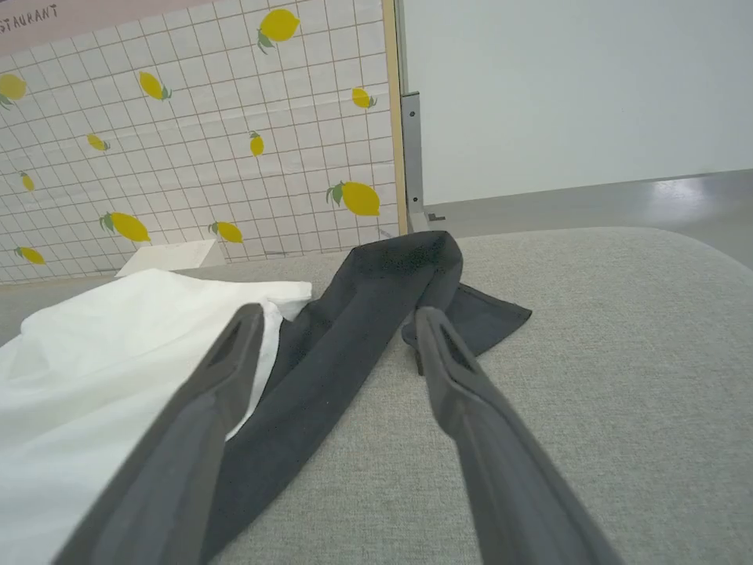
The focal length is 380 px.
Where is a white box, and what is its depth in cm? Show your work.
Pixel: (172, 257)
Edges: (126, 262), (221, 251)
Size in pixels = √((221 − 126)² + (262 − 251)²) = 96 px
Real size ≈ 24.2 cm
Distance = focal length × real size ÷ size in pixels = 380 × 24.2 ÷ 96 = 95.8 cm
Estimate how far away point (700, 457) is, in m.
0.19
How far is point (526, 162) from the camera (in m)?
0.94
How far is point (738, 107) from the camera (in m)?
0.81
